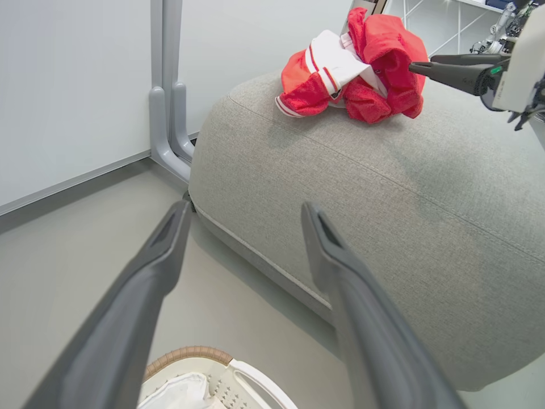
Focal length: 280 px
Input: Which of these is closer to the viewer: the surface at 160,141 or the surface at 452,245?
Output: The surface at 452,245.
Input: Which of these is closer to the viewer: the surface at 70,229 or the surface at 35,47?
Output: The surface at 35,47.
Input: Which of these is closer to the viewer: the surface at 294,103 or the surface at 237,69?
Output: The surface at 294,103.
Input: Depth to the surface at 12,305, please. (Unit: cm) Round it. Spell it out.
Output: Thirty-nine centimetres.
Input: What is the direct line distance between the surface at 12,305 and the surface at 237,69 (cm)? Round it. Spell it out.
Output: Eighty centimetres.
